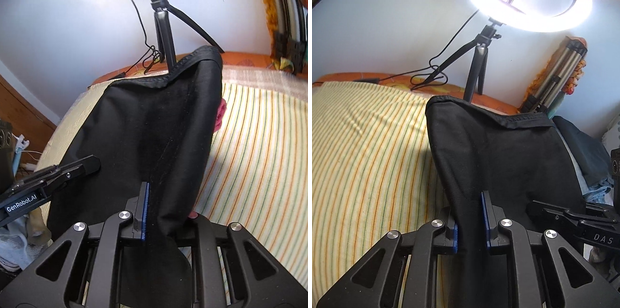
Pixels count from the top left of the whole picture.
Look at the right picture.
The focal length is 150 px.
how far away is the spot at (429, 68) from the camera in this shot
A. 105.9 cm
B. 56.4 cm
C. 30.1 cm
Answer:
C
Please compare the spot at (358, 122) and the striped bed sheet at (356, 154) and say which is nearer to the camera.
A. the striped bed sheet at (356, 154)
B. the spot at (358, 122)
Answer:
A
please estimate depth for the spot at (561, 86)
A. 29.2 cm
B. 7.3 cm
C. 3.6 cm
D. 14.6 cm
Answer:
A
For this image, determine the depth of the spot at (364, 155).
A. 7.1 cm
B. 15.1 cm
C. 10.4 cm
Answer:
B
